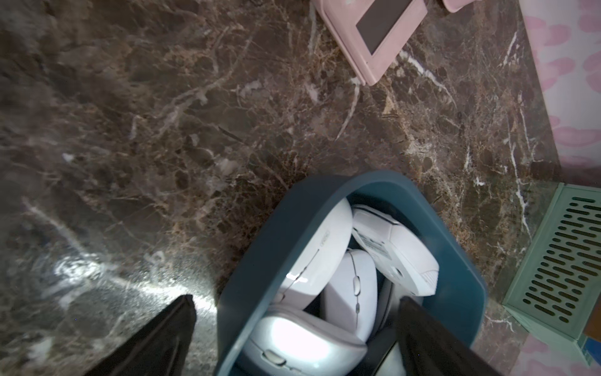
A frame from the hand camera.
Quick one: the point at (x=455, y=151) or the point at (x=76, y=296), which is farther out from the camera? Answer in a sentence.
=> Between the point at (x=455, y=151) and the point at (x=76, y=296), the one that lies farther from the camera is the point at (x=455, y=151).
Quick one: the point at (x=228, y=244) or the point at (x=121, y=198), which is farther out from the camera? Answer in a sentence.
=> Between the point at (x=228, y=244) and the point at (x=121, y=198), the one that lies farther from the camera is the point at (x=228, y=244).
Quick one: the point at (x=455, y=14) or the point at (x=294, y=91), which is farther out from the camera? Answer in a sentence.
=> Between the point at (x=455, y=14) and the point at (x=294, y=91), the one that lies farther from the camera is the point at (x=455, y=14).
